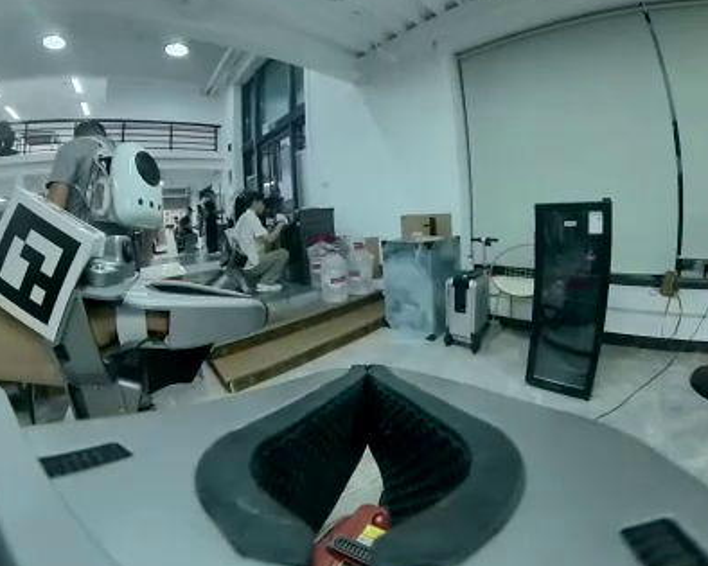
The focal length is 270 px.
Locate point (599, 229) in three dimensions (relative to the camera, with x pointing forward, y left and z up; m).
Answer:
(0.968, -1.150, 0.208)

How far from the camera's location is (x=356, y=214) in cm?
322.5

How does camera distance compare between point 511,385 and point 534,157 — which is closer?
point 511,385

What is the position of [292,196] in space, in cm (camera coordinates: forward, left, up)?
(477.8, 117.3, 158.0)

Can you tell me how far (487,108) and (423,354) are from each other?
2.220 m

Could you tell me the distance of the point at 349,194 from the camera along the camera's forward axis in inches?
127.94

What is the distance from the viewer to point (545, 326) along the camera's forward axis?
4.237 ft

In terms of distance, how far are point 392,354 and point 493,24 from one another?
9.557 feet

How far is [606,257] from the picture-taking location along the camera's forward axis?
96.7 cm

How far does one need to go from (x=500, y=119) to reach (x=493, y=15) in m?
0.929

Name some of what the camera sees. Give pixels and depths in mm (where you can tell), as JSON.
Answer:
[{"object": "black cabinet", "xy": [575, 299], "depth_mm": 1133}, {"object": "red vacuum", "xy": [349, 563]}]

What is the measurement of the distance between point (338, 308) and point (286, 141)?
144.79 inches

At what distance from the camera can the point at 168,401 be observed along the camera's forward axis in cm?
147.4

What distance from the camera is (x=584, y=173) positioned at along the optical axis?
156.4 centimetres

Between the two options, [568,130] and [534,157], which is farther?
[534,157]

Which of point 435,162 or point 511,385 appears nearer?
point 511,385

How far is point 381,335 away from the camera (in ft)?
7.688

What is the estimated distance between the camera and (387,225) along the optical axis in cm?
291.4
